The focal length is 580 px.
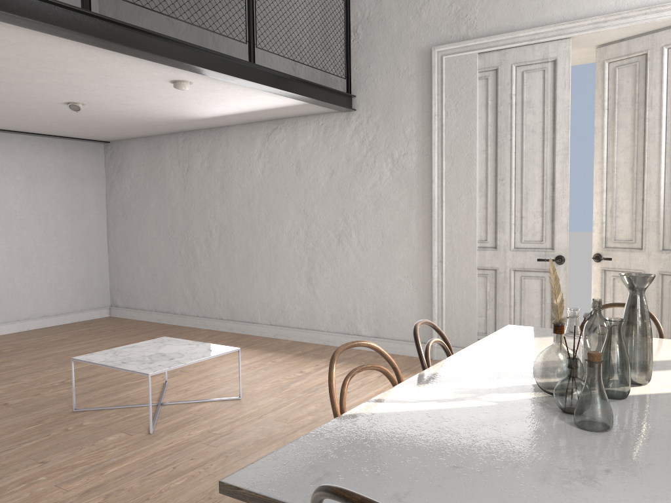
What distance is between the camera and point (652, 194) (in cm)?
468

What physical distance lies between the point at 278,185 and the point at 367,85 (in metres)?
1.50

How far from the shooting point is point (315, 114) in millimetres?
6139

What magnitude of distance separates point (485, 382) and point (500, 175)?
3.42m

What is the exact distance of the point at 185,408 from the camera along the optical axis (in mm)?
4231

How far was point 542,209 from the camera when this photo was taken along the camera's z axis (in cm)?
499

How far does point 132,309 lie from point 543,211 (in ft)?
18.4

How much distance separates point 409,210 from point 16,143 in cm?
499

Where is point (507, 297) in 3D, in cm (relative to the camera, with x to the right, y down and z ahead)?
(154, 37, 519)

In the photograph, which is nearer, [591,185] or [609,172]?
[609,172]

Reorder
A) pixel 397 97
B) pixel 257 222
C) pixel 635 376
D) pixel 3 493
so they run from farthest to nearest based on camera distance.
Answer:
1. pixel 257 222
2. pixel 397 97
3. pixel 3 493
4. pixel 635 376

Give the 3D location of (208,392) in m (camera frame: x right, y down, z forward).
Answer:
(-1.01, 1.08, 4.60)

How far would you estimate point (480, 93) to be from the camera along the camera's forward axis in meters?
5.22

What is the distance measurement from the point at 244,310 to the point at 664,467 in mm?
5851

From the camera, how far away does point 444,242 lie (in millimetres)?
5458

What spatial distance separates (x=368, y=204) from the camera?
5888 millimetres

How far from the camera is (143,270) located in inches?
310

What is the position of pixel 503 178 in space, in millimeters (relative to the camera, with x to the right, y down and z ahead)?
(1487, -691, 5140)

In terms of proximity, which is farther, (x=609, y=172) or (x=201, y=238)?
(x=201, y=238)

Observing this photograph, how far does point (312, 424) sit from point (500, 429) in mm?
2421

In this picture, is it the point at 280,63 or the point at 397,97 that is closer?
the point at 397,97

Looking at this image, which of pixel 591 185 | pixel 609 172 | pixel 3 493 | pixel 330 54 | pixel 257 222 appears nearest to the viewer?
pixel 3 493

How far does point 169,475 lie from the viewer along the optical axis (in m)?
3.12
